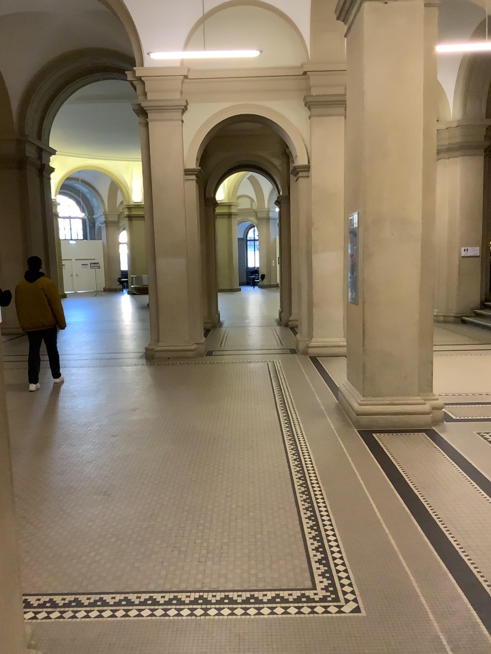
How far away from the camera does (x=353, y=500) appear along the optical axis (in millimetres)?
3629

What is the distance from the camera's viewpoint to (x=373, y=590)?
8.72ft

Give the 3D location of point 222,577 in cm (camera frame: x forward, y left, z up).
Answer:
(279, 11, -132)

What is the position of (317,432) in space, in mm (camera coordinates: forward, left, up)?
(4980, -666, -1026)

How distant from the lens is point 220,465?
169 inches

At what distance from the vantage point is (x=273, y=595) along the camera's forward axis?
104 inches

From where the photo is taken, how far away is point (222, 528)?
3.29 metres

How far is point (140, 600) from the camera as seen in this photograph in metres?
2.61

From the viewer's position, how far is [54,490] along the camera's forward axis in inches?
155

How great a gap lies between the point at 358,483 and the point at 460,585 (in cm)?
126

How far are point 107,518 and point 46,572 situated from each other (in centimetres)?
63

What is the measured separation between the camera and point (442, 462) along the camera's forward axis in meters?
4.24

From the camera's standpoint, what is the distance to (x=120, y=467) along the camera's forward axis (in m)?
4.29

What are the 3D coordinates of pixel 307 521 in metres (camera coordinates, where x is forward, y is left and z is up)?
(3.37, -0.39, -1.25)
